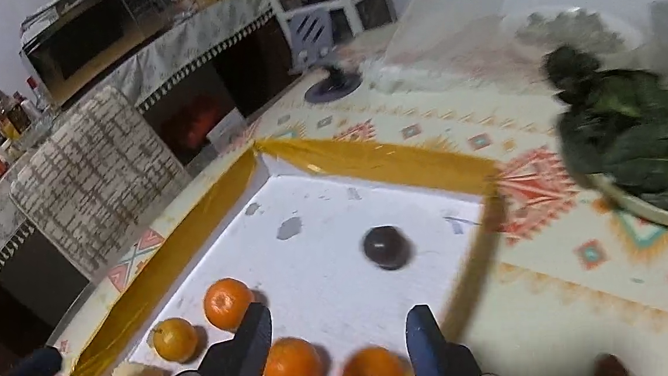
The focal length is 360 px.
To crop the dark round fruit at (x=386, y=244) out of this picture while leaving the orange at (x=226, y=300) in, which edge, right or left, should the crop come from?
Right
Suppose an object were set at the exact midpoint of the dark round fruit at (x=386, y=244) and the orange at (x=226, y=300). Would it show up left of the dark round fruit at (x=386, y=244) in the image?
Yes
